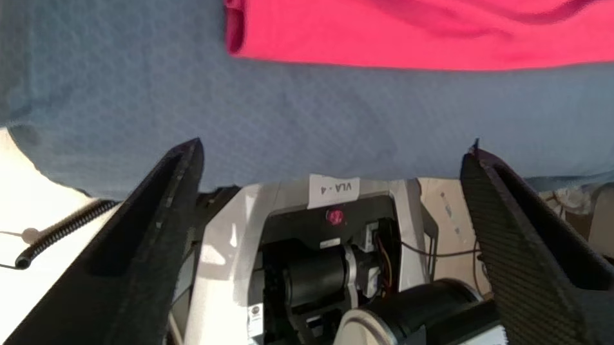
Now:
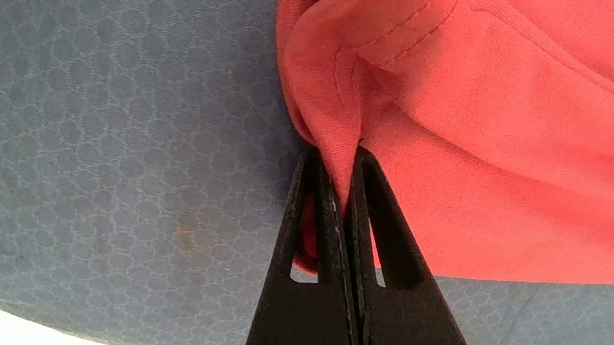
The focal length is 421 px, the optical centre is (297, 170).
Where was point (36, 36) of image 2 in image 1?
out of view
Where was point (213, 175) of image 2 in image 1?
[211, 5]
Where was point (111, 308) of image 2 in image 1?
[153, 120]
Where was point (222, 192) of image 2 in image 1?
[217, 16]
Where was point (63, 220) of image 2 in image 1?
[119, 52]
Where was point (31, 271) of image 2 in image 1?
[97, 99]
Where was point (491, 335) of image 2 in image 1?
[391, 121]
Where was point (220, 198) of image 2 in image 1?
[216, 21]
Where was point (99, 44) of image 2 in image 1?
out of view
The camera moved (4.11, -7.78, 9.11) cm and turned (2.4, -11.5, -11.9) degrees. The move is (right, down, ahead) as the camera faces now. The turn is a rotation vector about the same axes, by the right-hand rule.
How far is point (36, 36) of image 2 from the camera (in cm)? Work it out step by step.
Match in image 1: out of view, so can't triangulate
Estimated depth ≈ 11.6 cm
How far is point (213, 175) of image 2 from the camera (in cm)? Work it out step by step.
Match in image 1: (211, 5)
Lens distortion: small
Corrected for the turn = (211, 5) rotated by (-2.4, 11.5, 11.9) degrees = (330, 22)
Parallax in y = 22 - 175 = -153 px
Pixels from centre = 22 - 170 = -148 px
Depth = (focal length × move down - pixels from centre × move ahead) / parallax = (421 × (-7.78) - (-148) × 9.11) / (-153) = (-3275.38 - (-1348.28)) / (-153) = -1927.1 / (-153) = 12.6 cm
